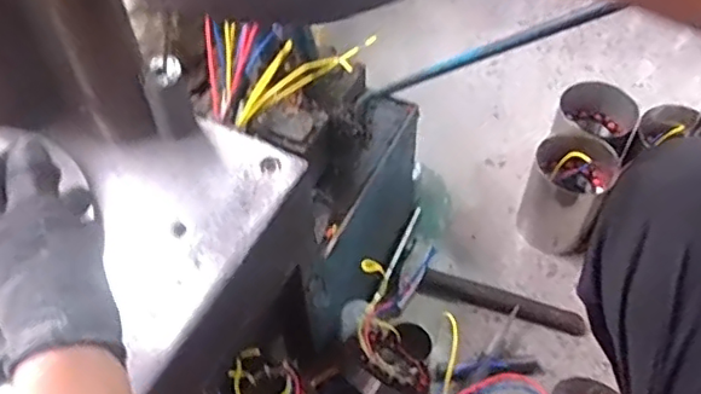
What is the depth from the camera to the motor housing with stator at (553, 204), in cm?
107.9
